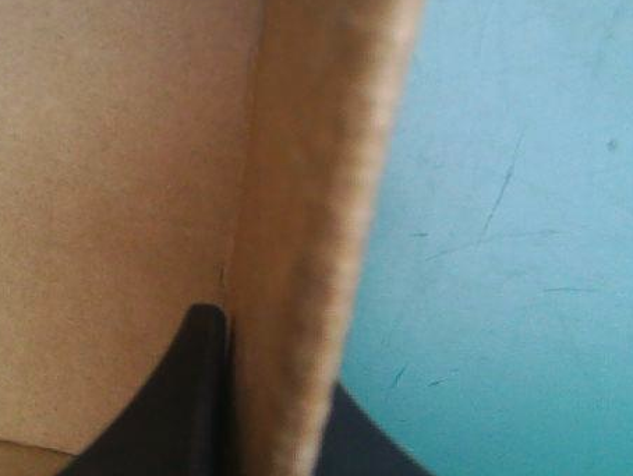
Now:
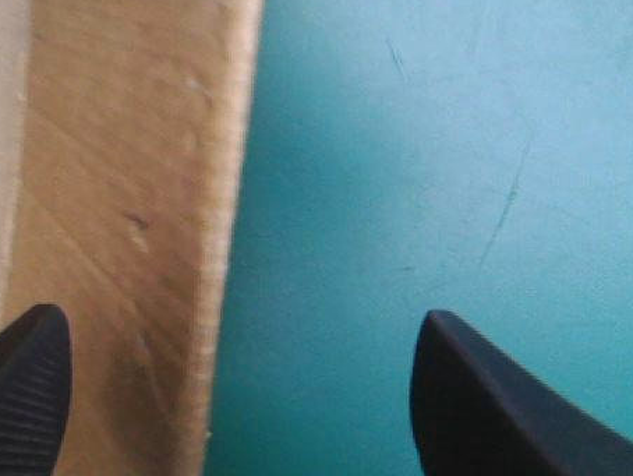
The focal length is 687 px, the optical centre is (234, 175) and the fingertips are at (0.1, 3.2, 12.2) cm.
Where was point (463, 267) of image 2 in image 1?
[467, 236]
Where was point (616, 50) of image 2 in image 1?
[591, 62]
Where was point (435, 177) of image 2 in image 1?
[447, 159]
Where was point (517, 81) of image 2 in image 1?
[514, 84]
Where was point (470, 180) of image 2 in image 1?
[475, 163]
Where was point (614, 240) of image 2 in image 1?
[589, 218]
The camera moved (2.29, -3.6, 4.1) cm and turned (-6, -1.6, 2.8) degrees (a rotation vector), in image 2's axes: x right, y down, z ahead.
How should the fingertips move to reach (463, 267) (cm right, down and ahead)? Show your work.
Match in image 1: (467, 236)
Lens distortion: small
With the camera's turn undone = (467, 236) rotated by (6, 1.6, -2.8) degrees = (489, 152)
Parallax in y = 152 - 267 = -115 px
Pixels from centre = 152 - 175 = -23 px
Depth = (focal length * move down - pixels from centre * move ahead) / parallax = (687 * (-3.6) - (-23) * 4.1) / (-115) = (-2473.2 - (-94.3)) / (-115) = -2378.9 / (-115) = 20.7 cm
Right of the camera = (x - centre x) * depth / focal length = (463 - 234) * 20.7 / 687 = 6.9 cm
Down from the camera = (y - centre y) * depth / focal length = (267 - 175) * 20.7 / 687 = 2.8 cm
Offset = (right, down, depth) - fingertips = (6.9, 2.8, 20.7) - (0.1, 3.2, 12.2) = (6.8, -0.4, 8.5) cm
If I closed now, would that point be between the fingertips? no
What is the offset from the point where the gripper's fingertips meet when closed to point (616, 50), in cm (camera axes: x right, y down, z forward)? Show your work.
Match in image 1: (591, 62)
Lens distortion: small
With the camera's turn undone = (591, 62) rotated by (6, 1.6, -2.8) degrees = (617, -34)
Parallax in y = -34 - 50 = -84 px
Pixels from centre = -34 - 175 = -209 px
Depth = (focal length * move down - pixels from centre * move ahead) / parallax = (687 * (-3.6) - (-209) * 4.1) / (-84) = (-2473.2 - (-856.9)) / (-84) = -1616.3 / (-84) = 19.2 cm
Right of the camera = (x - centre x) * depth / focal length = (616 - 234) * 19.2 / 687 = 10.7 cm
Down from the camera = (y - centre y) * depth / focal length = (50 - 175) * 19.2 / 687 = -3.5 cm
Offset = (right, down, depth) - fingertips = (10.7, -3.5, 19.2) - (0.1, 3.2, 12.2) = (10.6, -6.7, 7.0) cm
If I closed now, would that point be between the fingertips? no
